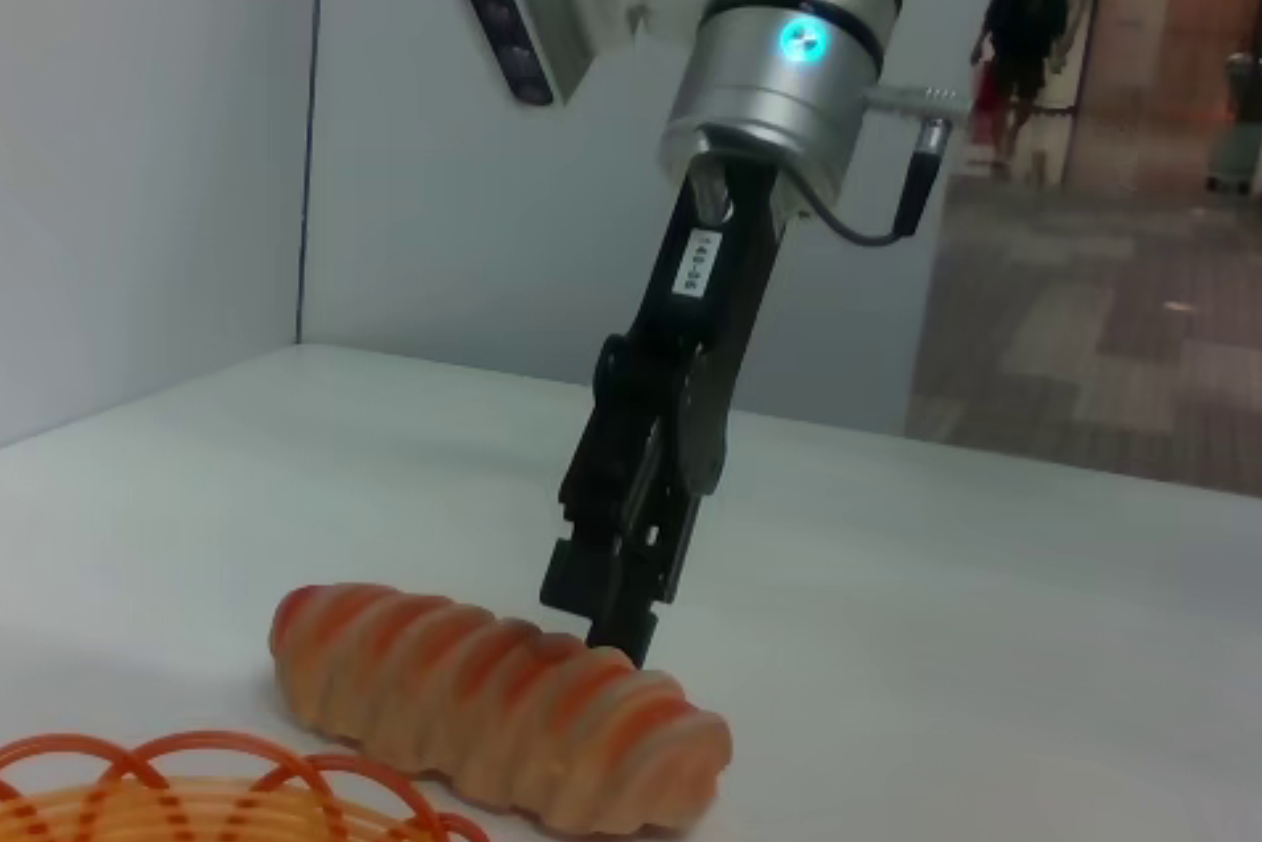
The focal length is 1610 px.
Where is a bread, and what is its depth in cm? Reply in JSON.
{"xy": [543, 726], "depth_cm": 39.8}
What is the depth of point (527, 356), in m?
0.864
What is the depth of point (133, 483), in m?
0.659
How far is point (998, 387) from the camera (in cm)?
228.2
